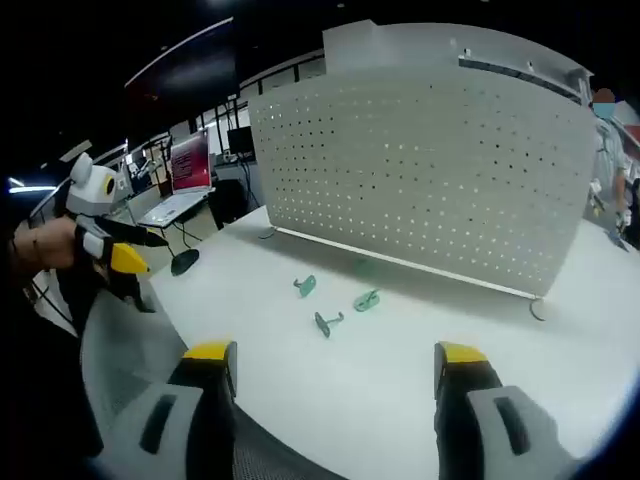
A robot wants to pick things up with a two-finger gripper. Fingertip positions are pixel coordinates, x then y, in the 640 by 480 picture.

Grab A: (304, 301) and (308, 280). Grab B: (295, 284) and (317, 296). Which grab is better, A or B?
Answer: B

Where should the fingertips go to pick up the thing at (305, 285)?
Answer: [[297, 281], [315, 298]]

